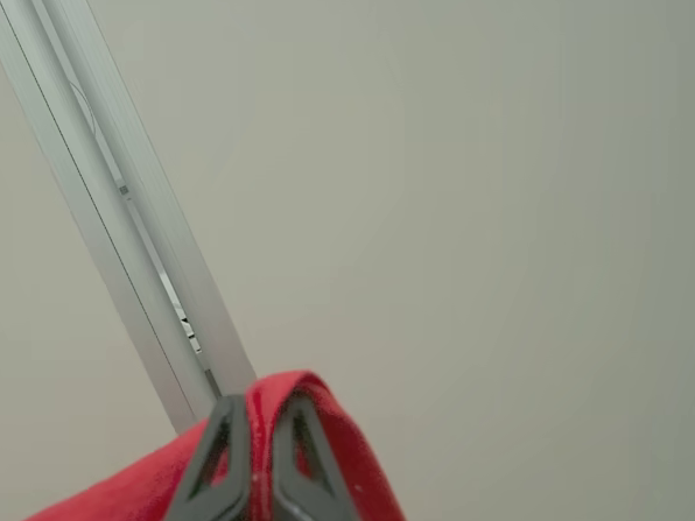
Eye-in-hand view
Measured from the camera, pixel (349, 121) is 395 millimeters away.
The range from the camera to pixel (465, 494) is 399 millimeters.
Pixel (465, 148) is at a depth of 392 millimeters.
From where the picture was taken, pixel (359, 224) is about 396 millimeters away.
